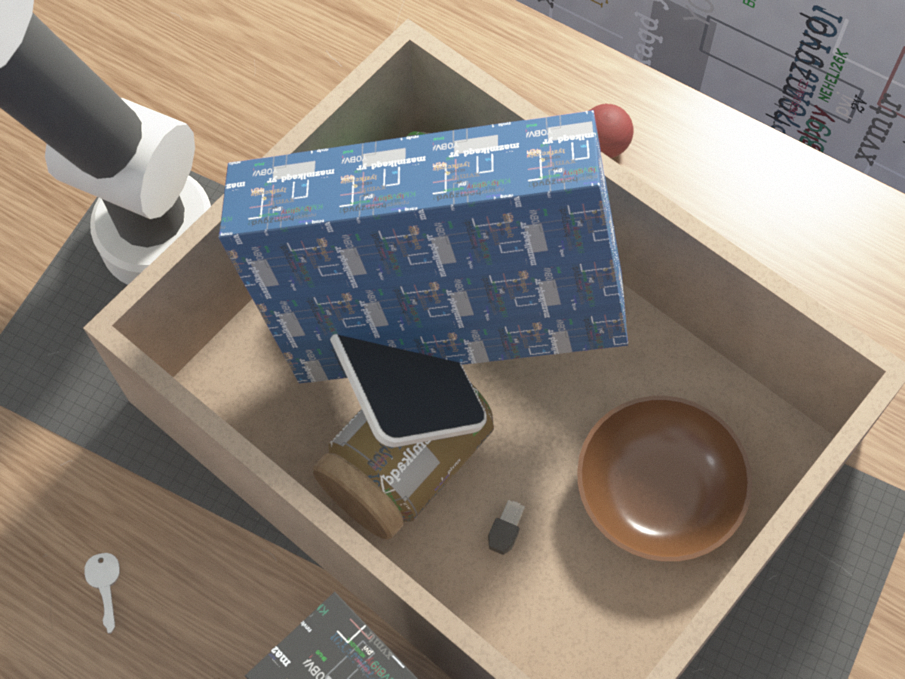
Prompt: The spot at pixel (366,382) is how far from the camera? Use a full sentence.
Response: By my estimate, the spot at pixel (366,382) is 82.3 cm from the camera.

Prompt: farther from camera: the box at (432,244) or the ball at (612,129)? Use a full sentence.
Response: Measured from the camera, the farther of the box at (432,244) and the ball at (612,129) is the ball.

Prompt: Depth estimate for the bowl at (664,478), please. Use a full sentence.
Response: The camera depth at the bowl at (664,478) is 90.7 cm.

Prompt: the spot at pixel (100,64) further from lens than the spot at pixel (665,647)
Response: yes

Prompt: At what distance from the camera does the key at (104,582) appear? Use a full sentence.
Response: The key at (104,582) has a depth from the camera of 88.9 cm.

